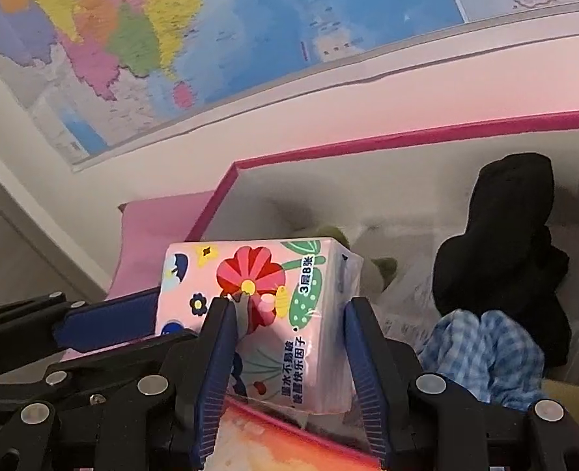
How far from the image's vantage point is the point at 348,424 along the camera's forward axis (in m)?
0.19

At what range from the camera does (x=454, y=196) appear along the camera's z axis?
0.25 meters

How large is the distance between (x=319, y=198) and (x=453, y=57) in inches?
6.20

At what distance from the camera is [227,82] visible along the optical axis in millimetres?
323

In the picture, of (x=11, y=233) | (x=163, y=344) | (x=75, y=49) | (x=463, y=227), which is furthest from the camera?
(x=11, y=233)

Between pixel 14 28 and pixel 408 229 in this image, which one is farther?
pixel 14 28

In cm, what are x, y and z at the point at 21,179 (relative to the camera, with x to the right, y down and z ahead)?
(-92.9, -17.5, 115.8)

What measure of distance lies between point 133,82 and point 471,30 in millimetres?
342

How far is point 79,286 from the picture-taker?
1379 mm

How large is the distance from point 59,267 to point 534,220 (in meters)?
1.52

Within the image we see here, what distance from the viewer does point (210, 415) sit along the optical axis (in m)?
0.08

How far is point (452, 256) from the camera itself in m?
0.17

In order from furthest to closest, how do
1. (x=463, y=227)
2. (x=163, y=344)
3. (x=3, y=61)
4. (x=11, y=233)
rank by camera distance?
1. (x=11, y=233)
2. (x=3, y=61)
3. (x=463, y=227)
4. (x=163, y=344)

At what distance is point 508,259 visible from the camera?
153mm

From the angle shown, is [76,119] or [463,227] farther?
[76,119]

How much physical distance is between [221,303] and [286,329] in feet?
0.07

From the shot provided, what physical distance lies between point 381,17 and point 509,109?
98 millimetres

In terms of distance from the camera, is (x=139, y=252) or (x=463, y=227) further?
(x=139, y=252)

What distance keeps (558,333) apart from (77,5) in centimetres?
48.8

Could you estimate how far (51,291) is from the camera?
1291 mm

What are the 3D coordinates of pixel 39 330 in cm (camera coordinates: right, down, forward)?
(-10.5, 4.2, 14.3)

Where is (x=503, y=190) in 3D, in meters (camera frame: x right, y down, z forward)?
(0.102, -0.020, 0.171)

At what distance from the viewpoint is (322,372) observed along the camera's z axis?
113 mm
